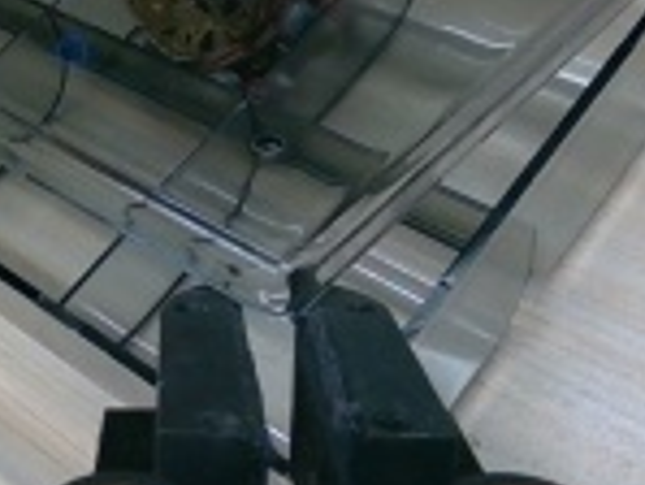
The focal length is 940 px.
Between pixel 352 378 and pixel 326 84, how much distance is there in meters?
0.141

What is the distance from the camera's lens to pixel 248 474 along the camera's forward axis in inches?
2.85

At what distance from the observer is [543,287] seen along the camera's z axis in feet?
0.608

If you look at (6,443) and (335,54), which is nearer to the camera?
(6,443)

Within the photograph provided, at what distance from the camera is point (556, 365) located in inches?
6.92

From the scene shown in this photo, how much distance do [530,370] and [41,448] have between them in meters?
0.094

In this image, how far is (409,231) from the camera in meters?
0.194

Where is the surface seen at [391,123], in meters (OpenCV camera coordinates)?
(0.014, -0.025, 0.210)

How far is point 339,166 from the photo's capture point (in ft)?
0.657

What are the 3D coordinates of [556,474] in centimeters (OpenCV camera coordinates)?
(3.9, 3.9, 16.4)

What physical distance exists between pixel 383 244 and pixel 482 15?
0.063 m

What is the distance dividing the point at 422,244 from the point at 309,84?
44mm

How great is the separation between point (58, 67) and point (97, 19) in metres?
0.016

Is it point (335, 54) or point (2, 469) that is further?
point (335, 54)

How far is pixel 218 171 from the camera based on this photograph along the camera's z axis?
0.202 meters

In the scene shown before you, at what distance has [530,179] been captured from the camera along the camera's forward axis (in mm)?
141

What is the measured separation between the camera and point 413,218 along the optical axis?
0.642 feet

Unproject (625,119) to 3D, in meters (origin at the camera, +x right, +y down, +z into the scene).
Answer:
(0.052, -0.021, 0.177)

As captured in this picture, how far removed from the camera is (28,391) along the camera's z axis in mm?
186

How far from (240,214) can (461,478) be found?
0.426 ft
